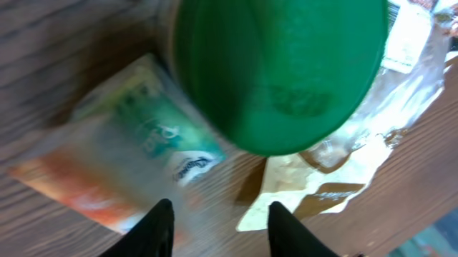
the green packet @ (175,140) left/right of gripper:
left
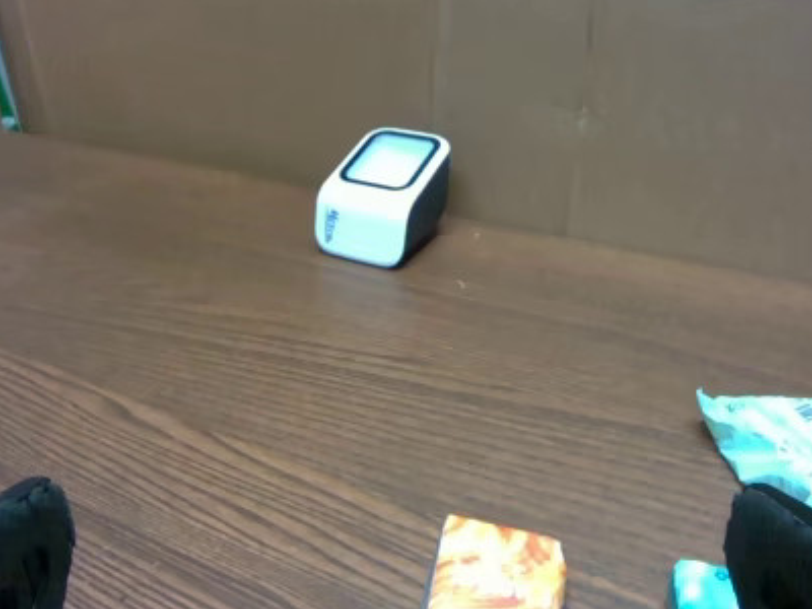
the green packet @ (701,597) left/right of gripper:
right
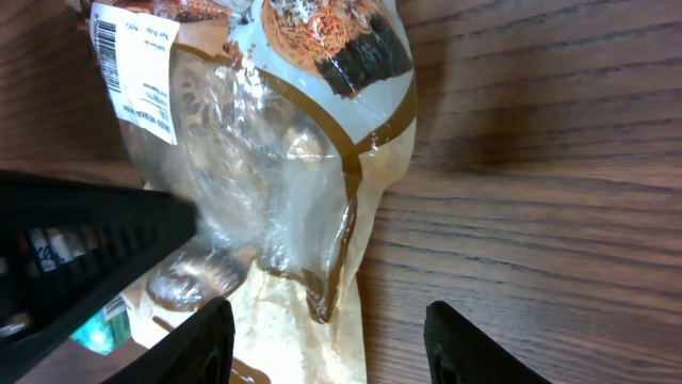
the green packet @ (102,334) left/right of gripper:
left
